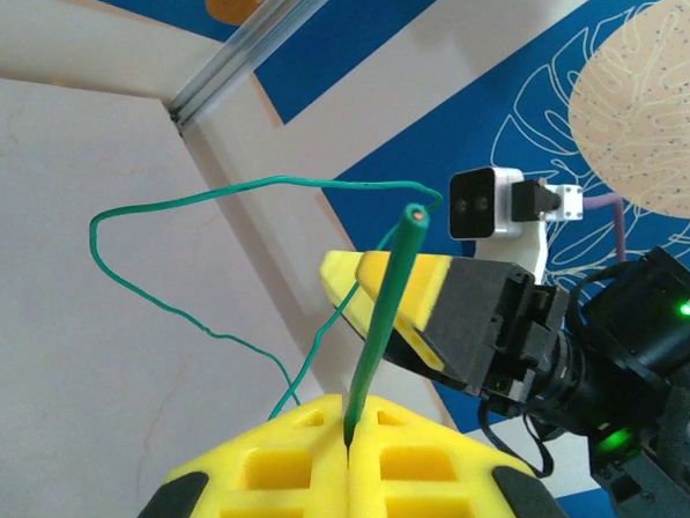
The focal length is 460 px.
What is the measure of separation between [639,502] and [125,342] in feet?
1.437

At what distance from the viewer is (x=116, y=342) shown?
17.70 inches

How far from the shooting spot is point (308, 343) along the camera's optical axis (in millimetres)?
712

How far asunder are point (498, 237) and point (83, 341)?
0.382m

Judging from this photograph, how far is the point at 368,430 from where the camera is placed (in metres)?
0.076

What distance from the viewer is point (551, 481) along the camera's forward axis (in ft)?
2.038

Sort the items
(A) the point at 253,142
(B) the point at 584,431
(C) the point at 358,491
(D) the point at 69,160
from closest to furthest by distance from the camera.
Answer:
(C) the point at 358,491 < (B) the point at 584,431 < (D) the point at 69,160 < (A) the point at 253,142

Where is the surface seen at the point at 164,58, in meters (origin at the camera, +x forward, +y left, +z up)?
(0.612, 0.247, 0.275)

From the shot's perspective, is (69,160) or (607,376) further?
(69,160)

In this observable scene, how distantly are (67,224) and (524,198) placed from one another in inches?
17.42

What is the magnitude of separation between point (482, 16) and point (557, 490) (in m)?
0.628

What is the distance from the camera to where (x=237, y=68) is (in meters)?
0.676

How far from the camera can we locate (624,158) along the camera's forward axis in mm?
507

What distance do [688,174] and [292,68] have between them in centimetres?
51.2

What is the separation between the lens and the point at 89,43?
51.7cm

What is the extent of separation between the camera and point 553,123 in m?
0.541

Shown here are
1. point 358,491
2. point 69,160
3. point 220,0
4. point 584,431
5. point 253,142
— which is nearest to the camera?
point 358,491

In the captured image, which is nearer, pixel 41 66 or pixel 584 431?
pixel 584 431

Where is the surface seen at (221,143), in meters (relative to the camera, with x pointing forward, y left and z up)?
(0.732, 0.201, 0.187)

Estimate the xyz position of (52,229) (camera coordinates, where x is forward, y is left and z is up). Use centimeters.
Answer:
(45.0, 29.3, 3.0)

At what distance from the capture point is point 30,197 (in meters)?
0.447

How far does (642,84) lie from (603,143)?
6.9 cm

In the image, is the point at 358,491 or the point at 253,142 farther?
the point at 253,142
